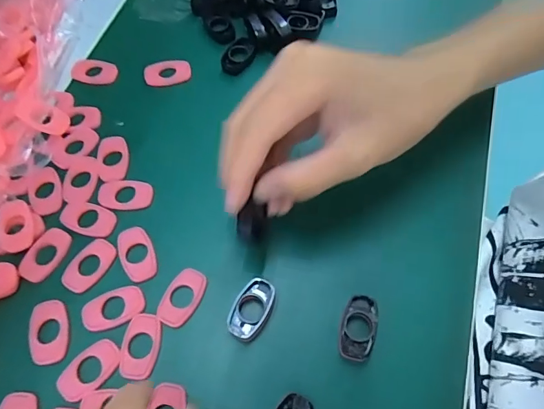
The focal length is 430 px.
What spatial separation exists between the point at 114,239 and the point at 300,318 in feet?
0.407

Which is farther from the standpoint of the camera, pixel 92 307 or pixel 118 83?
pixel 118 83

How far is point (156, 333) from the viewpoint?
0.742ft

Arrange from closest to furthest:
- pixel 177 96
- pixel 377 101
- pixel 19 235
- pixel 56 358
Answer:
1. pixel 377 101
2. pixel 56 358
3. pixel 19 235
4. pixel 177 96

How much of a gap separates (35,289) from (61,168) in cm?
7.9

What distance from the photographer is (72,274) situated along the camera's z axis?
0.240m

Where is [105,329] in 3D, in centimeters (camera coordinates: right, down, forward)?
(-8.8, 6.6, 22.6)

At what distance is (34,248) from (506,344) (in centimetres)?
33.6

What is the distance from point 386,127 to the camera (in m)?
0.199

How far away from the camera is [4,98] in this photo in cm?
30.3

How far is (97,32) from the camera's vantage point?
334 millimetres

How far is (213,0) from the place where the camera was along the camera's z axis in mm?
339

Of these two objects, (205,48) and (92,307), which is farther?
(205,48)

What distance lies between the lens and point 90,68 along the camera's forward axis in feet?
1.020

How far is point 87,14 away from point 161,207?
0.607 feet

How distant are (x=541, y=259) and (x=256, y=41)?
27.2 centimetres

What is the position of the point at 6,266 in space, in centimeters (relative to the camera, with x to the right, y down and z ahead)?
(-14.8, 3.4, 24.0)

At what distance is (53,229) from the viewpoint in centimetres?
25.2

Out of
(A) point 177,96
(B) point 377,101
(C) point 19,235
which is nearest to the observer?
(B) point 377,101

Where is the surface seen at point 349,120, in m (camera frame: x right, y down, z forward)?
(0.035, -0.038, 0.193)

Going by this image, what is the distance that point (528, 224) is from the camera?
1.149 ft

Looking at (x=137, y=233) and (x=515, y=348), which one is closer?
(x=137, y=233)

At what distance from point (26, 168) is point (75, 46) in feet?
0.358
